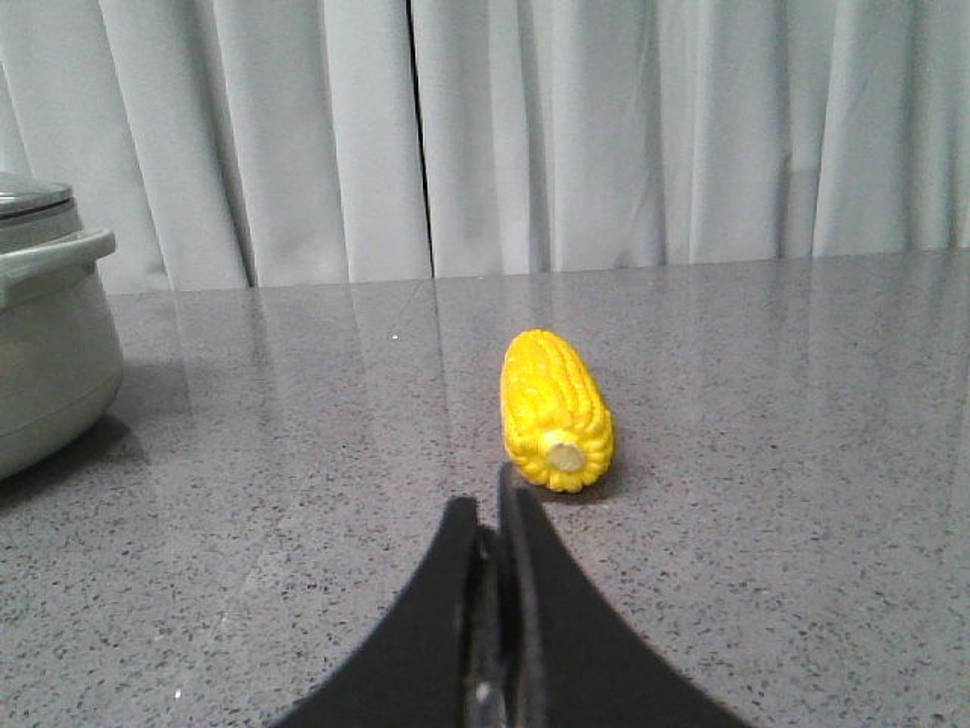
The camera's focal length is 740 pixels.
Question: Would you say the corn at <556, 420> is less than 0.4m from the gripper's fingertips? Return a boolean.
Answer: True

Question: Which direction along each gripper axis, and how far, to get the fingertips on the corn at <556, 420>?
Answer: Right by 0.029m, then down by 0.076m, then forward by 0.199m

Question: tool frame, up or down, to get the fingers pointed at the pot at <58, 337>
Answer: Down

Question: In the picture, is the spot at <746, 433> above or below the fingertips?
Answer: Above

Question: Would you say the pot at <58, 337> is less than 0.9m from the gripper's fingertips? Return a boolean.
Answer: True

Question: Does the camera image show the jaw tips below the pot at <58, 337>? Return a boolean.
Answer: True

